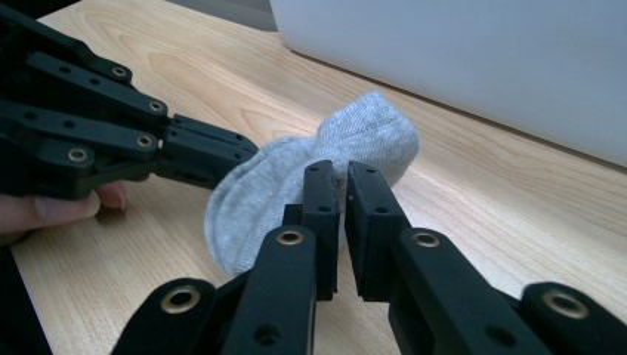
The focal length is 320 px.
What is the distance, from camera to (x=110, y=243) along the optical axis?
0.156 meters

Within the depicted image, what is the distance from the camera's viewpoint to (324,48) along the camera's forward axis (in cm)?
21.2

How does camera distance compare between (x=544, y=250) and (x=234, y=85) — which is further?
(x=234, y=85)

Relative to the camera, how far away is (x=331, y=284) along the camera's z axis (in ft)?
0.260

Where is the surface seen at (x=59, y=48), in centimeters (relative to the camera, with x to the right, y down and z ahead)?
(-10.1, -5.2, 12.7)

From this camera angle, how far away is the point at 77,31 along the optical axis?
0.316m

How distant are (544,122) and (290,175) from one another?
12.3 cm

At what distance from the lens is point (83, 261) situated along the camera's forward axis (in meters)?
0.151

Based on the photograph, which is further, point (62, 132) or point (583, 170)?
point (583, 170)

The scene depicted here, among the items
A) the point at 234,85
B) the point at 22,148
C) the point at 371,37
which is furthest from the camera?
the point at 234,85

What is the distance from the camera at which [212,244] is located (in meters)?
0.109

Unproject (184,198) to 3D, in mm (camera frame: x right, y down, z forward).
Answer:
(-67, 11, 167)

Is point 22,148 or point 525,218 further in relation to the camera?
point 525,218

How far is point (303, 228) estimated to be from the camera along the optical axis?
0.073 m

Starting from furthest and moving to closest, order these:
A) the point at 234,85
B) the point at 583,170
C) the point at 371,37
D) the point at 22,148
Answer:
the point at 234,85 > the point at 371,37 > the point at 583,170 > the point at 22,148

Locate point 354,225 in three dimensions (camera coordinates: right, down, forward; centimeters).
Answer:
(1.1, 1.3, 8.7)

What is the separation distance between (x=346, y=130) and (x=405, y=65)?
0.289ft

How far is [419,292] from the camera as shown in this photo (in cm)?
6.1

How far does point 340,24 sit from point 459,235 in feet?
0.441

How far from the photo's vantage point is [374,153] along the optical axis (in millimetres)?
109

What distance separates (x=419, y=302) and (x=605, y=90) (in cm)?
12.7

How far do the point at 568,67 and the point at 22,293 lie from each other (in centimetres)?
25.3

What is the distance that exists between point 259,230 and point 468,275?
0.060 m
